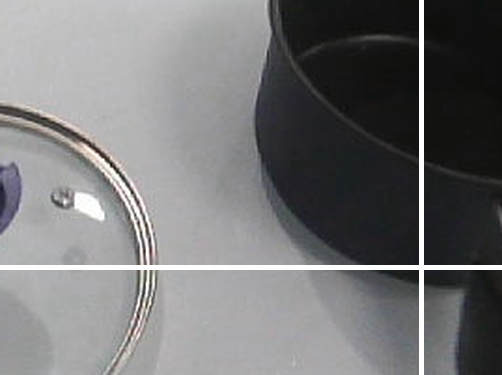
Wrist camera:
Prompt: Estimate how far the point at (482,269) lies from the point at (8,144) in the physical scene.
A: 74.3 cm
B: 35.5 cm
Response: B: 35.5 cm

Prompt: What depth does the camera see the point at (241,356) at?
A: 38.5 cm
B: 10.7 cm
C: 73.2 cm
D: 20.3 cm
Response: A: 38.5 cm

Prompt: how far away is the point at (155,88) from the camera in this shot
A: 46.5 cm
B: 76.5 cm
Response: A: 46.5 cm

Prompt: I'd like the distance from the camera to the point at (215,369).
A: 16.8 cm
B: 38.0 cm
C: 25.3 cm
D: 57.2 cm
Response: B: 38.0 cm

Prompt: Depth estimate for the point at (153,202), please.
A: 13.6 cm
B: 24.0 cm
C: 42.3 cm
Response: C: 42.3 cm

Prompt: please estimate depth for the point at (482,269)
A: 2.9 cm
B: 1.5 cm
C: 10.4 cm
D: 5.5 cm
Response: C: 10.4 cm

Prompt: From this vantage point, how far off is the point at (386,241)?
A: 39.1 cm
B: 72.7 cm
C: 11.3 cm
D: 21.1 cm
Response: A: 39.1 cm

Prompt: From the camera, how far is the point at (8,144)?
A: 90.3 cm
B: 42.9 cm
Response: B: 42.9 cm

